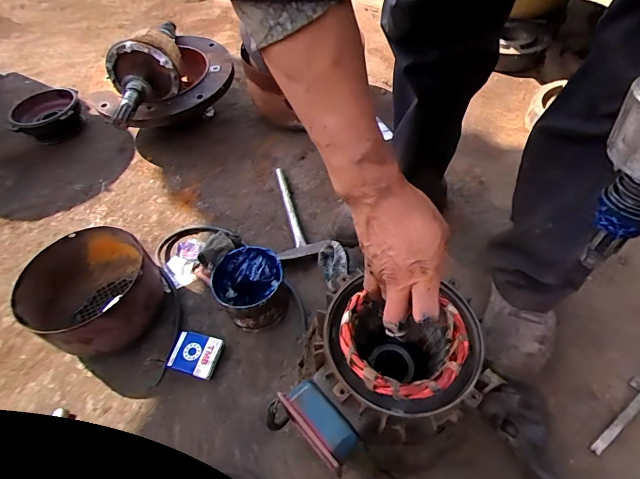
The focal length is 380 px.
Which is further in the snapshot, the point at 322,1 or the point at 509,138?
the point at 509,138

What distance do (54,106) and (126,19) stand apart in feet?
2.10

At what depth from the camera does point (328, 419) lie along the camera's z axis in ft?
1.32

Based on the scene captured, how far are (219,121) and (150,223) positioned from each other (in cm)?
37.0

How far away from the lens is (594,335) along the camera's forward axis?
66.8 cm

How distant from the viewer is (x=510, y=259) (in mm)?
577

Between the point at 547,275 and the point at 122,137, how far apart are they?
1.12 m

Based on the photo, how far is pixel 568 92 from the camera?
20.12 inches

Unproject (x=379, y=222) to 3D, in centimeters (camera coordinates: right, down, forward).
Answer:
(5.6, -1.6, 35.9)

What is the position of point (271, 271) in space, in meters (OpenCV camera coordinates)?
(-0.085, 0.057, 0.682)

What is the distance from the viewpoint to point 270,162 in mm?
958

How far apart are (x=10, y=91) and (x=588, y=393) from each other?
6.045ft

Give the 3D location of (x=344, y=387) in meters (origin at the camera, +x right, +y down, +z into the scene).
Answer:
(0.026, 0.154, 0.401)

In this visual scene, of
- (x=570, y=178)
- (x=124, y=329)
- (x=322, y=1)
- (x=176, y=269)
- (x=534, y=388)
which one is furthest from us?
(x=176, y=269)

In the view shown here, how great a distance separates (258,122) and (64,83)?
0.76 m

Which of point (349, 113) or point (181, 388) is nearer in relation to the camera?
point (349, 113)

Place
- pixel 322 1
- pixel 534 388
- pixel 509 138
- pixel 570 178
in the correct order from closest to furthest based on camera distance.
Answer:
pixel 322 1, pixel 570 178, pixel 534 388, pixel 509 138

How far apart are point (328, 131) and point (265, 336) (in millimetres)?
464

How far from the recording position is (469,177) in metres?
0.90

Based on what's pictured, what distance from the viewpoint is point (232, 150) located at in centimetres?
100.3

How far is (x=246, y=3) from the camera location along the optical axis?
0.915 feet

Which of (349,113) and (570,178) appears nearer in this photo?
(349,113)

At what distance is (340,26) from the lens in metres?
0.31
